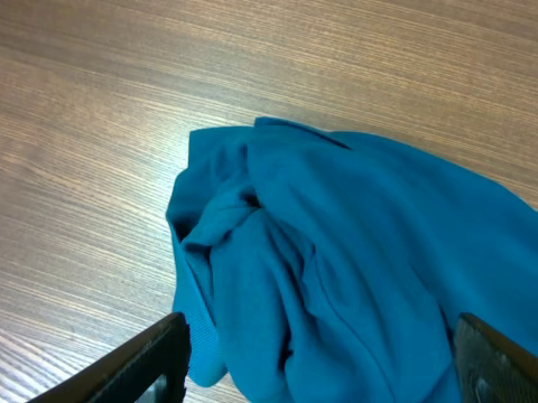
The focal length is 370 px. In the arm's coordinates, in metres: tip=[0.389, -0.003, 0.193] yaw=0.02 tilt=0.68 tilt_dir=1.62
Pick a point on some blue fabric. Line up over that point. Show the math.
Blue fabric: at (348, 240)
Spot straight below the gripper: (328, 303)
Error right in the image ≈ 0.014 m
Error up in the image ≈ 0.044 m
Image right, in the arm's axes = (cos(yaw), sin(yaw)) = (cos(0.02), sin(0.02)) = (1.000, 0.020)
Image up, in the arm's axes = (-sin(yaw), cos(yaw)) = (-0.020, 1.000)
Move = error right * image right + error up * image up = 0.014 * (1.000, 0.020) + 0.044 * (-0.020, 1.000) = (0.013, 0.044) m
Goal = tip + move = (0.389, -0.003) + (0.013, 0.044) = (0.402, 0.041) m
Distance to move = sqrt(0.013^2 + 0.044^2) = 0.046 m
Already lined up (within 0.02 m)? 0.046 >= 0.02, so no
